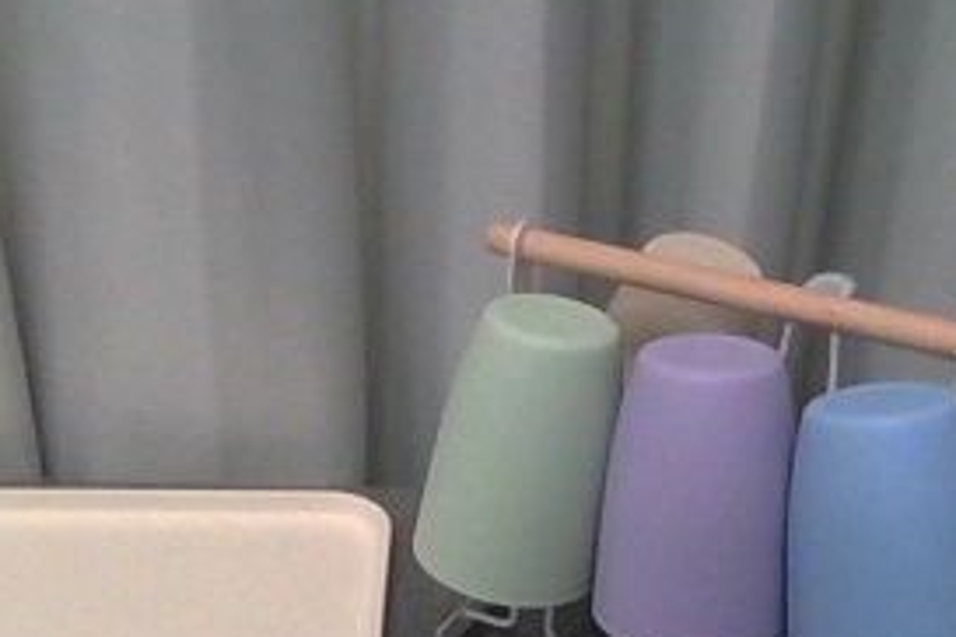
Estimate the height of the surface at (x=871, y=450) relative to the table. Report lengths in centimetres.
15.3 centimetres
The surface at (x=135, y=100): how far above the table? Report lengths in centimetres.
20.6 centimetres
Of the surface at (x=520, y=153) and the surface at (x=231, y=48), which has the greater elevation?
The surface at (x=231, y=48)
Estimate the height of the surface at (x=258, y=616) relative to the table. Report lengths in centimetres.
0.0 centimetres
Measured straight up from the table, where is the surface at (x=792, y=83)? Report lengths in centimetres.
21.1 centimetres
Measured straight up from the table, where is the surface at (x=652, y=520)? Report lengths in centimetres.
10.9 centimetres
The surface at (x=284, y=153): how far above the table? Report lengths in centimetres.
17.9 centimetres
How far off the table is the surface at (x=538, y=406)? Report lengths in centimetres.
13.9 centimetres
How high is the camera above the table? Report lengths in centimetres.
37.1 centimetres
